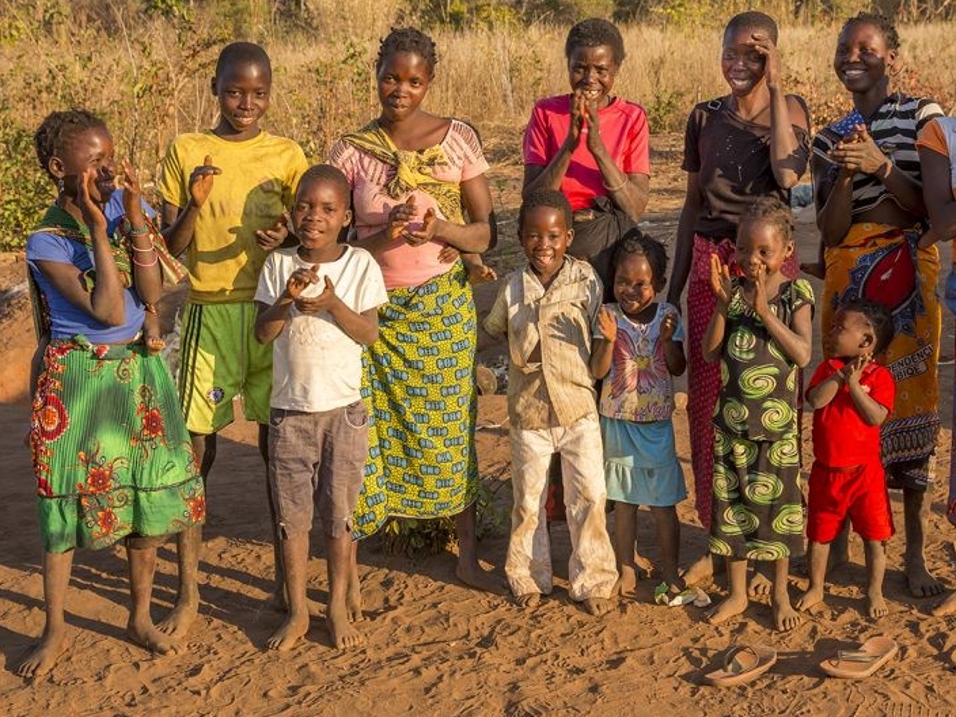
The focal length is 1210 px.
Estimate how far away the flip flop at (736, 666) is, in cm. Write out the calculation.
Endpoints: (706, 683), (773, 649)
Actual size ≈ 21.1 cm
Apparent size = √((773 − 706)² + (683 − 649)²) = 75 px
Distance = focal length × actual size / apparent size = 1210 × 21.1 / 75 = 340.4 cm
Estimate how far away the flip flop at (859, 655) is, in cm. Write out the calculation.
Endpoints: (825, 674), (897, 643)
Actual size ≈ 22.4 cm
Apparent size = √((897 − 825)² + (674 − 643)²) = 78 px
Distance = focal length × actual size / apparent size = 1210 × 22.4 / 78 = 347.5 cm
